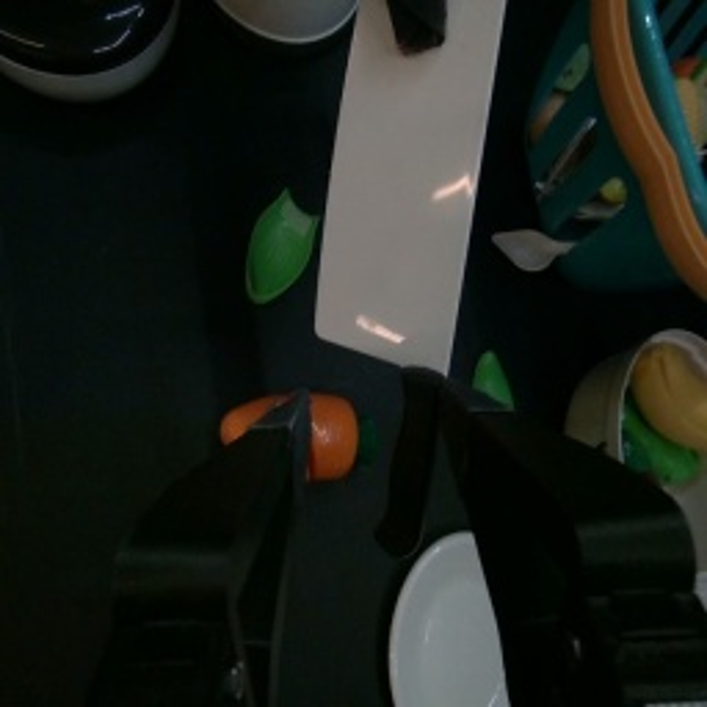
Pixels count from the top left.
Please estimate how far the spot at column 642, row 144 lies from the spot at column 553, row 125. Measure in centimetres. Leave out the unit.

9.1

Is the separation between the spot at column 553, row 125 and the camera under 16cm? (Y/N)

N

Could you estimate how far the spot at column 642, row 144 is from the camera? Measure in centimetres. Leave out the unit.

19.6

Can you tell how far the spot at column 661, row 550 is from the camera? Measure in centimetres. Leave out the unit.

7.1

